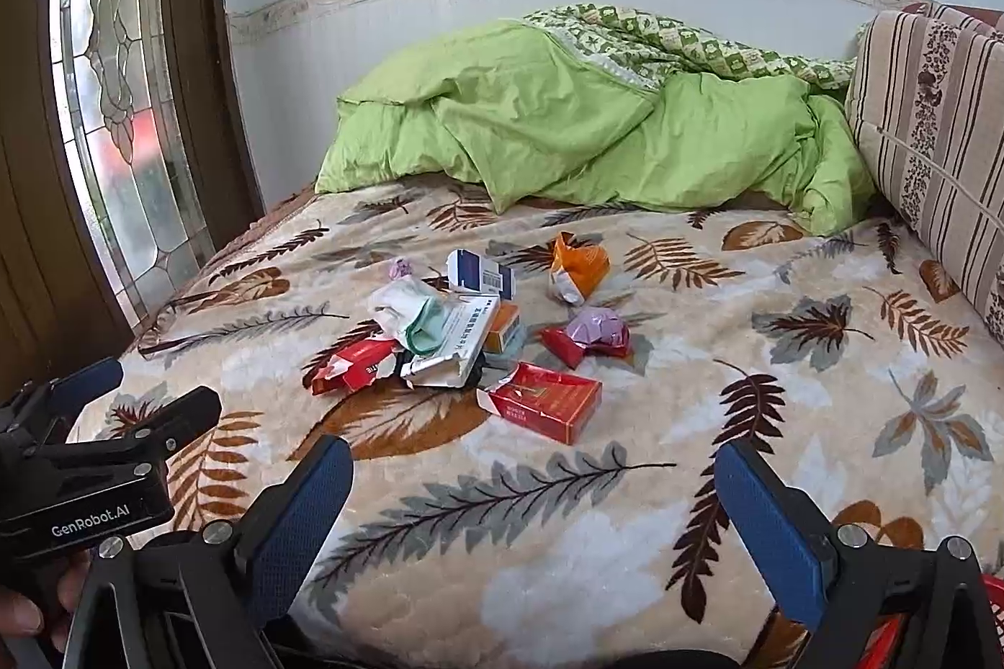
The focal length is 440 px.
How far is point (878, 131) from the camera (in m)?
0.540
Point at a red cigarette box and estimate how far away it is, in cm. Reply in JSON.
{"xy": [549, 400], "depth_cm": 34.2}
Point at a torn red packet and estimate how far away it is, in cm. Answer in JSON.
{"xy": [353, 364], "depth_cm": 34.1}
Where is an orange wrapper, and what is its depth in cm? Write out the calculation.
Position in the image: (577, 263)
Edge pixels: (564, 301), (586, 244)
Span in pixels = √((586 − 564)² + (301 − 244)²) = 61 px
Physical span ≈ 6.7 cm
Distance from the camera = focal length × physical span / span in pixels = 440 × 6.7 / 61 = 48.3 cm
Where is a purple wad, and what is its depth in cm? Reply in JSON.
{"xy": [598, 330], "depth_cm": 40.0}
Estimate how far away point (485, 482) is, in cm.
29.6
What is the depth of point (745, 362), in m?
0.387
